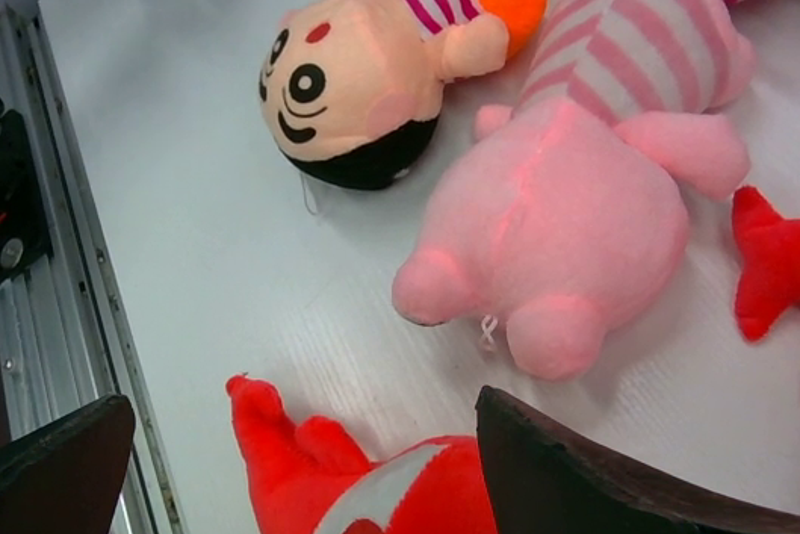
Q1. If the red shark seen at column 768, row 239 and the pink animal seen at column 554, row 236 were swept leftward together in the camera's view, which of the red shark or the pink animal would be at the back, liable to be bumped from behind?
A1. the red shark

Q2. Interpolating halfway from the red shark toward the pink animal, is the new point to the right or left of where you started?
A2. left

